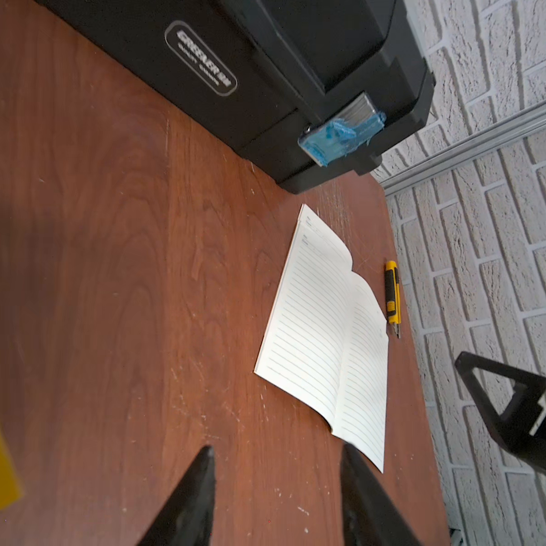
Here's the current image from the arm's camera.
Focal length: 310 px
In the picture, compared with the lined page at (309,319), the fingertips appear lower.
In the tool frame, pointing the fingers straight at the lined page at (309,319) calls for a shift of 3.4 centimetres to the right and 11.0 centimetres down.
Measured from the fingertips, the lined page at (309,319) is 26.4 centimetres away.
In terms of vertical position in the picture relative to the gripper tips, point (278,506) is further down.
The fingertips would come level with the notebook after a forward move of 21.8 centimetres.
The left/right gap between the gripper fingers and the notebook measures 4.8 centimetres to the right.
